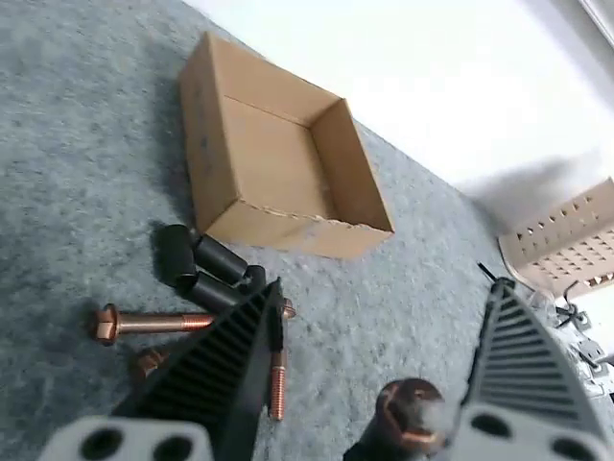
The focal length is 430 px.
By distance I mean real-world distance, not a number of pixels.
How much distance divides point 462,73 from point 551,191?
27.0cm

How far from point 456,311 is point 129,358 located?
1.107 ft

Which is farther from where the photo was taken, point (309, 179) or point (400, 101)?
point (400, 101)

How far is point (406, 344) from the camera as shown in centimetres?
36.9

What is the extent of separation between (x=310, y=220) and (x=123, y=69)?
180 mm

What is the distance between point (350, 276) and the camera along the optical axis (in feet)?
1.208

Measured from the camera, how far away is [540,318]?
52.5 centimetres

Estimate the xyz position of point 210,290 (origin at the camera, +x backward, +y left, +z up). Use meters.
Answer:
(-0.253, 0.057, -0.035)

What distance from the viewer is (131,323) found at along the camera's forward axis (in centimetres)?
21.9

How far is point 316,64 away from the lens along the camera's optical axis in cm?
48.0

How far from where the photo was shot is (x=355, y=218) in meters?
0.382

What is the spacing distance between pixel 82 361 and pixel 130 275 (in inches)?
2.08

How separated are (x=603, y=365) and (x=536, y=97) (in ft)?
1.174

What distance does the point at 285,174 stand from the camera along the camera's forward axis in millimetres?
379

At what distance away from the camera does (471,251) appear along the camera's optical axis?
1.822 ft

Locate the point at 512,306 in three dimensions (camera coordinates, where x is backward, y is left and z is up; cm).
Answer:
(-10.8, -5.1, -1.9)

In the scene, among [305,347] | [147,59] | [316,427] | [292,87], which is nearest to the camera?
[316,427]

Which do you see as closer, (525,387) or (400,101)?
(525,387)

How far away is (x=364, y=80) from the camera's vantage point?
496 millimetres

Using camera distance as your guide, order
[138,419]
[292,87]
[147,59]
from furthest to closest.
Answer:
[292,87] → [147,59] → [138,419]

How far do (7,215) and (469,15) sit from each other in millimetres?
441

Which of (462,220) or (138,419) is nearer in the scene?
(138,419)

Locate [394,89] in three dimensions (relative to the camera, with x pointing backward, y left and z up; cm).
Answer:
(-50.7, -10.2, 16.5)
